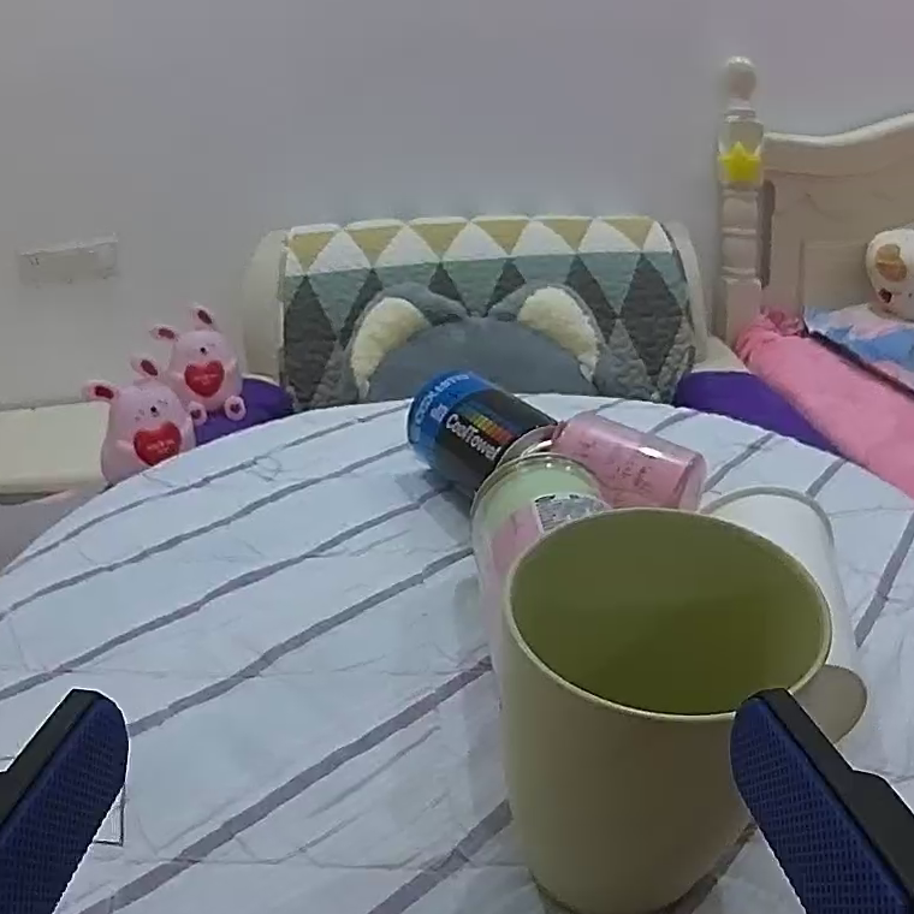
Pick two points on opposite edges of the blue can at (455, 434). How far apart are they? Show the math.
True size ≈ 6.1 cm
Opposite edges: (425, 462), (504, 391)
Size in the image = √((504 - 425)² + (462 - 391)²) = 106 px
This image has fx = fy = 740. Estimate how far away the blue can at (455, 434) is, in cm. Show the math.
Distance = focal length · true size / size in the image = 740 · 6.1 / 106 = 42.6 cm
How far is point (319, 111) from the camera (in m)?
1.181
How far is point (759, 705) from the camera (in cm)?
10.3
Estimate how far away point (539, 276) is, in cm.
112.2
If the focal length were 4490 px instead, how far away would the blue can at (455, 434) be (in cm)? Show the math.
Distance = focal length · true size / size in the image = 4490 · 6.1 / 106 = 258.4 cm
